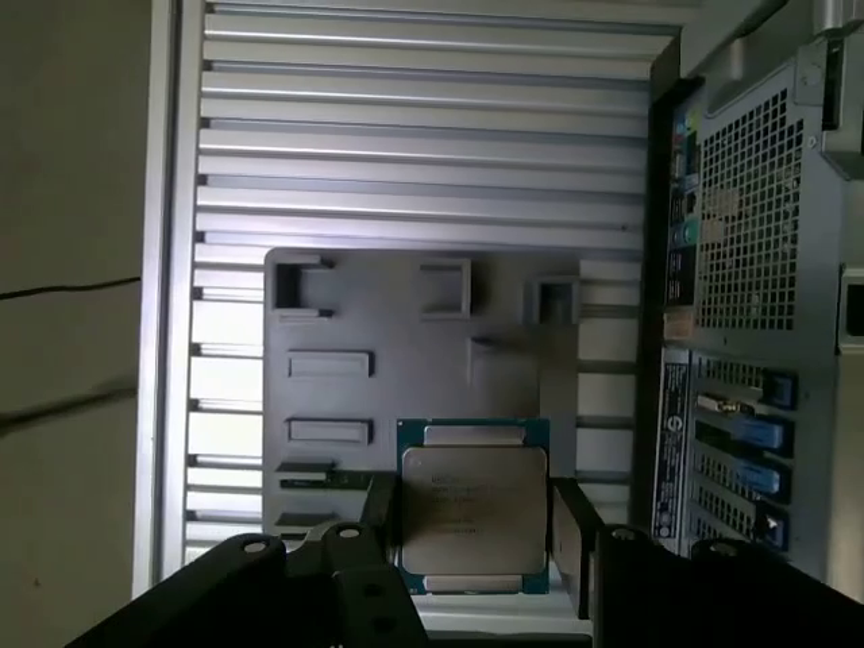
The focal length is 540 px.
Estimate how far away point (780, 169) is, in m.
0.241
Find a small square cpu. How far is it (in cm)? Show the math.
Location: (475, 475)
Edge pixels: (473, 420), (473, 591)
Apparent span = 591 - 420 = 171 px
Actual span ≈ 5.0 cm
Depth = focal length * actual span / apparent span = 540 * 5.0 / 171 = 15.8 cm
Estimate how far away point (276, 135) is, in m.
0.372
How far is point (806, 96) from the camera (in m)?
0.224
